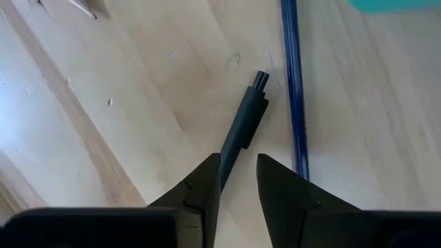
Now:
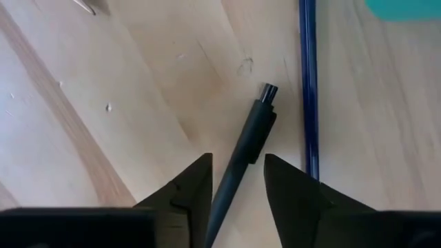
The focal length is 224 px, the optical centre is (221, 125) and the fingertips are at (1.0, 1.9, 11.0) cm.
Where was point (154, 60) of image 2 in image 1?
[150, 59]
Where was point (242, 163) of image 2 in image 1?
[235, 148]
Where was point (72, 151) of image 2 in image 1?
[79, 143]
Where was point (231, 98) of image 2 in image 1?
[221, 91]
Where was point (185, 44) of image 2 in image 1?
[177, 42]
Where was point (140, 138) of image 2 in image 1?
[139, 130]
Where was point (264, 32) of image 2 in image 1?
[249, 29]
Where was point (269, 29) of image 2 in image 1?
[253, 26]
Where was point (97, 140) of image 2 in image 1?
[101, 132]
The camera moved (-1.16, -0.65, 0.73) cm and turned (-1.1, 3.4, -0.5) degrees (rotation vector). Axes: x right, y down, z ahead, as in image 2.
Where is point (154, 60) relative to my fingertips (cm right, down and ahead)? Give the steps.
Same point in image 1: (150, 59)
Lens distortion: small
With the camera's turn undone = (150, 59) rotated by (1.1, -3.4, 0.5) degrees = (135, 52)
Shift in x = 135 - 154 = -19 px
Pixels from centre = 135 - 221 = -86 px
Depth = (focal length * move right - pixels from centre * move ahead) / shift = (224 * (-1.16) - (-86) * 0.73) / (-19) = (-259.84 - (-62.78)) / (-19) = -197.06 / (-19) = 10.4 cm
Right of the camera = (x - centre x) * depth / focal length = (154 - 221) * 10.4 / 224 = -3.1 cm
Down from the camera = (y - centre y) * depth / focal length = (60 - 125) * 10.4 / 224 = -3.0 cm
From the fingertips = (right, down, depth) - fingertips = (-3.1, -3.0, 10.4) - (1.0, 1.9, 11.0) = (-4.1, -4.9, -0.6) cm
Between the fingers? no
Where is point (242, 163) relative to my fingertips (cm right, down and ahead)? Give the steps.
Same point in image 1: (235, 148)
Lens distortion: small
With the camera's turn undone = (235, 148) rotated by (1.1, -3.4, 0.5) degrees = (221, 144)
Shift in x = 221 - 242 = -21 px
Pixels from centre = 221 - 221 = 0 px
Depth = (focal length * move right - pixels from centre * move ahead) / shift = (224 * (-1.16) - 0 * 0.73) / (-21) = (-259.84 - 0) / (-21) = -259.84 / (-21) = 12.4 cm
Right of the camera = (x - centre x) * depth / focal length = (242 - 221) * 12.4 / 224 = 1.2 cm
Down from the camera = (y - centre y) * depth / focal length = (163 - 125) * 12.4 / 224 = 2.1 cm
From the fingertips = (right, down, depth) - fingertips = (1.2, 2.1, 12.4) - (1.0, 1.9, 11.0) = (0.2, 0.2, 1.4) cm
Between the fingers? maybe
